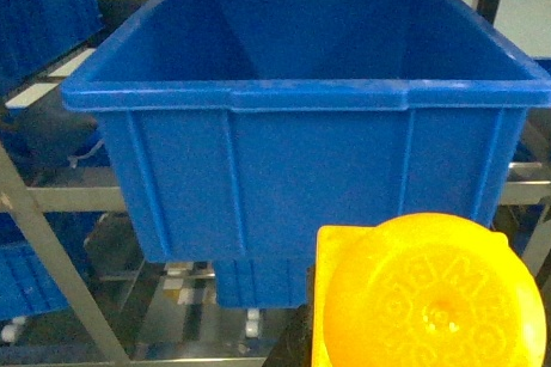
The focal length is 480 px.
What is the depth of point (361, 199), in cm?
40.5
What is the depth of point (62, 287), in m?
0.693
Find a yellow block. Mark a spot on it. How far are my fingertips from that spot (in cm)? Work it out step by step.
Where the fingertips would meet: at (384, 325), depth ≈ 10.0 cm
Yellow block: at (424, 350), depth ≈ 6.3 cm
Ahead = object depth - fingertip depth = 6.3 - 10.0 = -3.7 cm
Right of the fingertips ≈ 0.2 cm
Down from the fingertips ≈ -0.5 cm
Straight-line distance = sqrt(ahead^2 + right^2 + down^2) = sqrt((-3.7)^2 + 0.2^2 + (-0.5)^2) = 3.7 cm
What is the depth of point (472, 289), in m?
0.065
